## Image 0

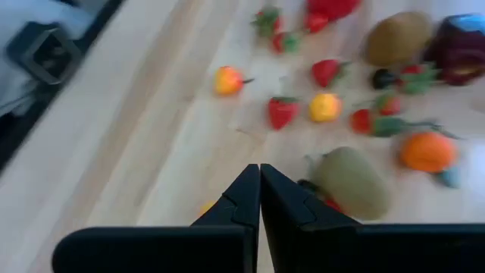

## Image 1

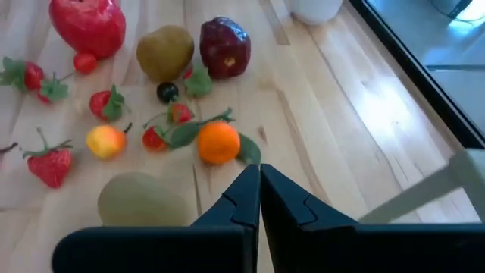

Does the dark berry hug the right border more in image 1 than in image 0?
no
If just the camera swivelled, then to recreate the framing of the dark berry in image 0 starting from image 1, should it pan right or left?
left
